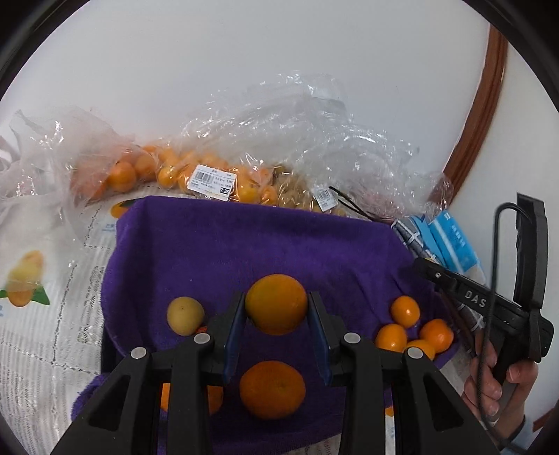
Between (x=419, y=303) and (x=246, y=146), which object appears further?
(x=246, y=146)

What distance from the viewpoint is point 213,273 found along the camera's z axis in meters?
0.182

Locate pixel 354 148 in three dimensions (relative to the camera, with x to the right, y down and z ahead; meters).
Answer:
(0.145, -0.173, 0.350)

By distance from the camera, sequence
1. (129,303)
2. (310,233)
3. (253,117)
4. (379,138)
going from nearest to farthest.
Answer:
(129,303), (310,233), (253,117), (379,138)

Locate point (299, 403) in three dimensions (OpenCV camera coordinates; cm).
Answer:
(1.4, 9.6, 10.1)

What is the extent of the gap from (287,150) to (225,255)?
198 mm

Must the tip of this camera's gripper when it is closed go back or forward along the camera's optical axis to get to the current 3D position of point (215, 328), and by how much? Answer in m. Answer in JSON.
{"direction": "back", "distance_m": 0.043}

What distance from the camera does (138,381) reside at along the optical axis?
1.95 inches

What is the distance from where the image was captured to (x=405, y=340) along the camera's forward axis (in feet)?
0.517

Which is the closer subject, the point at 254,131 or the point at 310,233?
the point at 310,233

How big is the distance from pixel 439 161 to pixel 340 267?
0.532 meters

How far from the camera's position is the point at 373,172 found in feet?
1.244

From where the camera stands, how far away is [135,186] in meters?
0.238

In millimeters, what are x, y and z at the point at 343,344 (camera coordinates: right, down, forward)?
(26, 40, 74)

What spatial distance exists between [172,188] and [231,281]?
0.159 m

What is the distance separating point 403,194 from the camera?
0.435 m

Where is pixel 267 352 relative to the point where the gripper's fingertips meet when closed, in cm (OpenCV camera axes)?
(-0.6, 4.7, 1.5)

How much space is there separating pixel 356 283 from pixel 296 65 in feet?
1.098

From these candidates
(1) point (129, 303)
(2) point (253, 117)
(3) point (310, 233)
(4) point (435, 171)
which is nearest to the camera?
(1) point (129, 303)

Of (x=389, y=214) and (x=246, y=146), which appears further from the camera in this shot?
(x=389, y=214)

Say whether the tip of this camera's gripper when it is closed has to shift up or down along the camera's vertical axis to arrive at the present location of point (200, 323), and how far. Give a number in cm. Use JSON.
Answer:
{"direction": "down", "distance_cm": 1.9}

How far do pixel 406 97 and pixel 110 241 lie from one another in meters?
0.564

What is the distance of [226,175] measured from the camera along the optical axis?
25.7 cm

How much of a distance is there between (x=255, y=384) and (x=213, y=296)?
0.083m

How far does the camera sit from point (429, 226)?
37.2 centimetres

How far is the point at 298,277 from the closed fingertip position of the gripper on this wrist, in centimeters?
8.2

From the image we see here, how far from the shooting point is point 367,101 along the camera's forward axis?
31.9 centimetres
